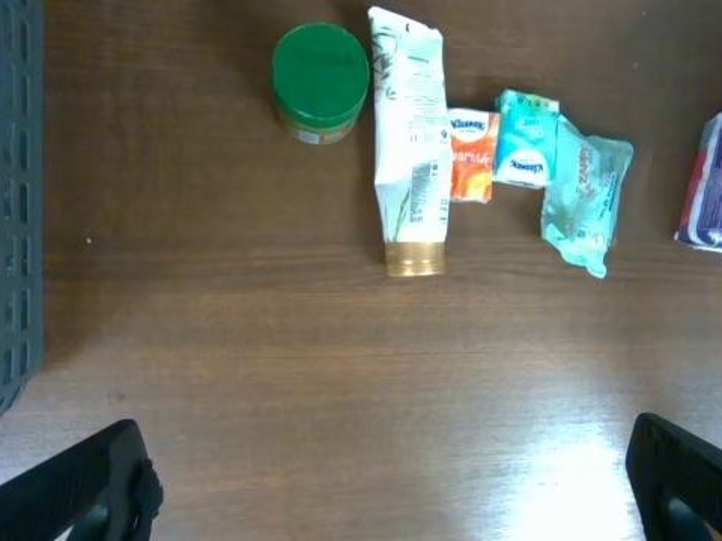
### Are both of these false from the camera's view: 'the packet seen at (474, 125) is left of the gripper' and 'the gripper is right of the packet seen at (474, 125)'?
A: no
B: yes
B

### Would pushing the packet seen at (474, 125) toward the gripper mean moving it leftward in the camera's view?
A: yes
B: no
A

